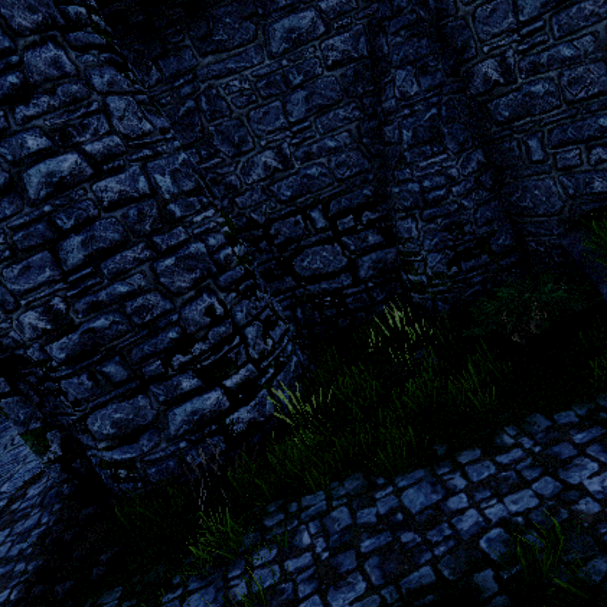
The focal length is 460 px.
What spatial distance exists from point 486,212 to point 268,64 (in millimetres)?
5235

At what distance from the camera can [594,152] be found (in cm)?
723

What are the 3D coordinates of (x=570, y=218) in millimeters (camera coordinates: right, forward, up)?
(4995, 8085, 1594)

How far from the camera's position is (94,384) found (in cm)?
785

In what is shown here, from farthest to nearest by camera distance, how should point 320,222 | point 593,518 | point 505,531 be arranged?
1. point 320,222
2. point 505,531
3. point 593,518

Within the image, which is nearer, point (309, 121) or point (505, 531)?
point (505, 531)

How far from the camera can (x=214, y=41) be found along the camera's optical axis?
930 centimetres

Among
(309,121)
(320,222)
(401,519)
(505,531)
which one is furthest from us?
(320,222)

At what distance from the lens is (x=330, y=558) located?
204 inches

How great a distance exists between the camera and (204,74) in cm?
956

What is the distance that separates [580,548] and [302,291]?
312 inches

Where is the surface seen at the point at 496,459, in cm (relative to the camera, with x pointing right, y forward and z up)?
(237, 541, -190)

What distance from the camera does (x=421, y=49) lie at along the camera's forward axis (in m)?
8.28

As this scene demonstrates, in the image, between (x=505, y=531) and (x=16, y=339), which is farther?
(x=16, y=339)

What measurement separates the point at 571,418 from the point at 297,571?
3.75 meters

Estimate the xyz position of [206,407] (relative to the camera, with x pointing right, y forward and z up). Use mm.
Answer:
(-1550, 7892, -1711)

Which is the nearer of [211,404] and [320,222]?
[211,404]

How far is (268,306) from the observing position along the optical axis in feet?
29.8

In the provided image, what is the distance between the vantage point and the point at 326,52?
9078mm

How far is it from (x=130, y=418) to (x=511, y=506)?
6007mm

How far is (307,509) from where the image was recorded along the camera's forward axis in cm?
604

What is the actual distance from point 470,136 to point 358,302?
14.6 ft

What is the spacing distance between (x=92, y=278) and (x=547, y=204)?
798 centimetres
